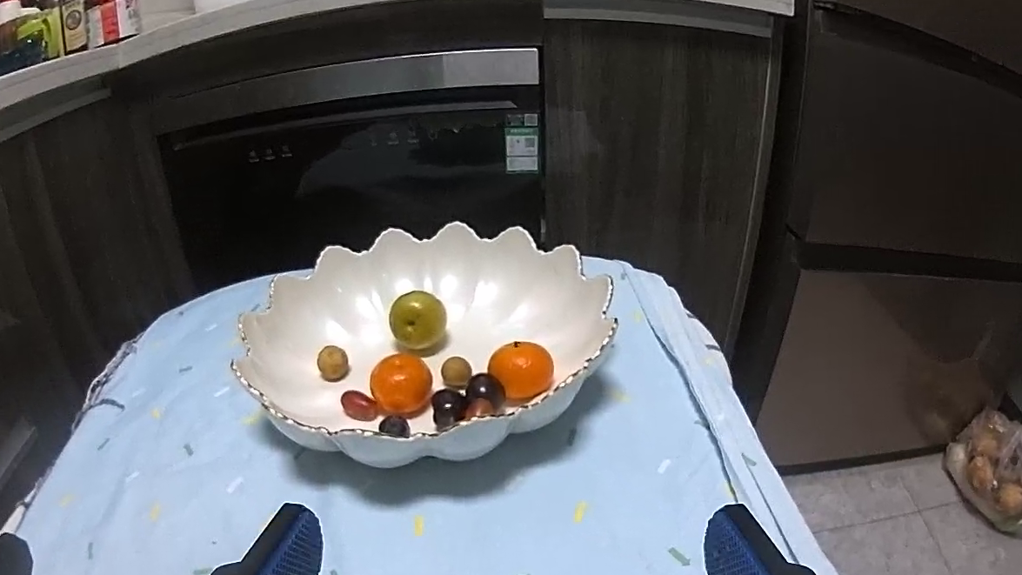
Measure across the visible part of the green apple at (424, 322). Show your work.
True span ≈ 4.7 cm
Edge pixels: (389, 322), (447, 322)
Apparent span = 447 - 389 = 58 px
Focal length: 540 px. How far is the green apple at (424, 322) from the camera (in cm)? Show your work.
Depth = focal length · true span / apparent span = 540 · 4.7 / 58 = 43.8 cm
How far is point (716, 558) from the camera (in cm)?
10.2
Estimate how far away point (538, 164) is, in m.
0.700
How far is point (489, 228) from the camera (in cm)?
75.5
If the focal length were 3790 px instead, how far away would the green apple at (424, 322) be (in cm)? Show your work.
Depth = focal length · true span / apparent span = 3790 · 4.7 / 58 = 307.1 cm
